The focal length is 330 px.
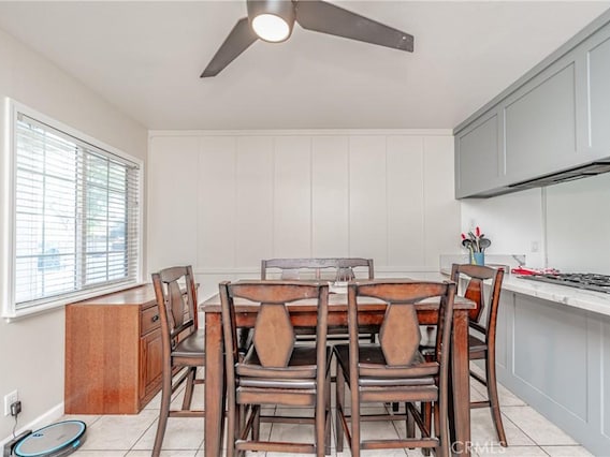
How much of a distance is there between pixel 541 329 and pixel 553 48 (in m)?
1.84

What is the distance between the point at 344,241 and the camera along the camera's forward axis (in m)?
3.60

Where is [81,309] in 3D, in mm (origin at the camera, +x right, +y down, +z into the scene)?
(-1596, 580, 2406)

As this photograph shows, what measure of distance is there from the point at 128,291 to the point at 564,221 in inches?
161

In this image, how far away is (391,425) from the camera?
213cm

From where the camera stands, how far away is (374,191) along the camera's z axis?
361 centimetres

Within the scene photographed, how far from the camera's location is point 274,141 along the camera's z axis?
3.65 metres

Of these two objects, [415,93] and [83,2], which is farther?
[415,93]

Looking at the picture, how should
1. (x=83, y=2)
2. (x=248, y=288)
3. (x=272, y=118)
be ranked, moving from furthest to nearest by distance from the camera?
1. (x=272, y=118)
2. (x=83, y=2)
3. (x=248, y=288)

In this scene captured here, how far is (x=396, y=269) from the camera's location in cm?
358

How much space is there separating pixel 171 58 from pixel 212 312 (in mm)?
1687

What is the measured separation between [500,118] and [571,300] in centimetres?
166

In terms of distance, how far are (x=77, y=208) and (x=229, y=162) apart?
4.99 feet

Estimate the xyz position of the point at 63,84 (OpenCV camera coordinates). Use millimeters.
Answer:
(-1726, -1037, 2420)

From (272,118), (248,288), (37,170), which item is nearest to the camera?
(248,288)

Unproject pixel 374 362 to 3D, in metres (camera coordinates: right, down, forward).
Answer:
(0.36, 0.69, 1.67)

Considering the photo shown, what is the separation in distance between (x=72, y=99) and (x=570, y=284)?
368cm

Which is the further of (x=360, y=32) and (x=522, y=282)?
(x=522, y=282)

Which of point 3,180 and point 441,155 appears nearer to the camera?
point 3,180

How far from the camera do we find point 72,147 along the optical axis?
2542mm

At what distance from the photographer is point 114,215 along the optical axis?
10.1 ft

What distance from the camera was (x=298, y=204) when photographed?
3.62m

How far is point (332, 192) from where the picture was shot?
3.61 m
